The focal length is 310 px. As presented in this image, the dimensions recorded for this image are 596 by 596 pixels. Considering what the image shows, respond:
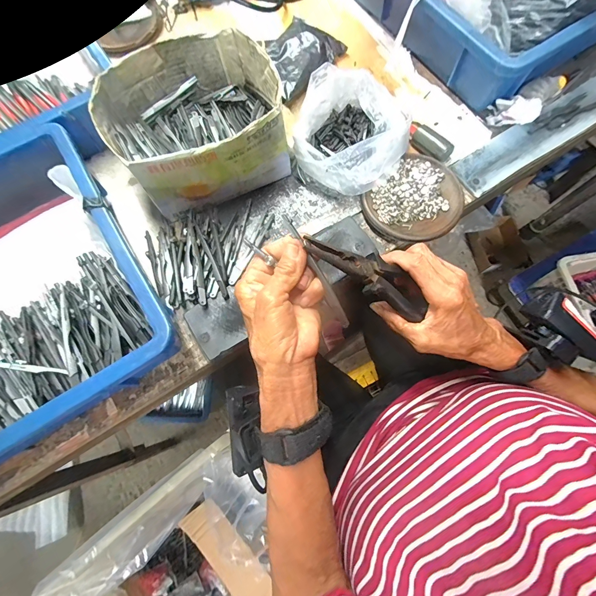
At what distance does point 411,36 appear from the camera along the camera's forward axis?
41.8cm

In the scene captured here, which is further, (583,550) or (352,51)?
(352,51)

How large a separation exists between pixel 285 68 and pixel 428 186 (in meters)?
0.26

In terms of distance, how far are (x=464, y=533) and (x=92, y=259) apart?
363mm

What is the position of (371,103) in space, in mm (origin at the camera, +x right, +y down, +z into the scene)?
(85, -225, 359)

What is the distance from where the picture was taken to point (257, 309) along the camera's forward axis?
0.23 meters

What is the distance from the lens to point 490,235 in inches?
40.77

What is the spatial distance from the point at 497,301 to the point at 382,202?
0.80 meters

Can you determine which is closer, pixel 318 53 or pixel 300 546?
pixel 300 546

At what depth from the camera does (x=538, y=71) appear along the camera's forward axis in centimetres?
41.2

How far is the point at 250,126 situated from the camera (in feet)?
0.95

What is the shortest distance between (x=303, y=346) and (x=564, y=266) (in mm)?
793

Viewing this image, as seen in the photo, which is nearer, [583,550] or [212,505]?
[583,550]

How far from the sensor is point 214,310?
328 mm

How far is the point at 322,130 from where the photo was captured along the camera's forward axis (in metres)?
0.38

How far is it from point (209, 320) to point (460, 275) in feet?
0.80

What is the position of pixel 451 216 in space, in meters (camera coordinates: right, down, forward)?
(0.173, -0.092, 0.350)

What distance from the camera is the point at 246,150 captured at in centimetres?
30.8

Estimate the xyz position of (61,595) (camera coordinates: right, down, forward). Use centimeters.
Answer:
(-38.4, 48.3, 50.5)

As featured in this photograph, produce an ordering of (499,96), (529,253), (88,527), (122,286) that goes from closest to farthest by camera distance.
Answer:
(122,286) → (499,96) → (88,527) → (529,253)

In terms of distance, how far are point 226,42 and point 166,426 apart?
88.5 centimetres

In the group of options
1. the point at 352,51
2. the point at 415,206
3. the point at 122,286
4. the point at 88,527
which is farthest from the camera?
the point at 88,527

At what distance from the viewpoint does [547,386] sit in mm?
291
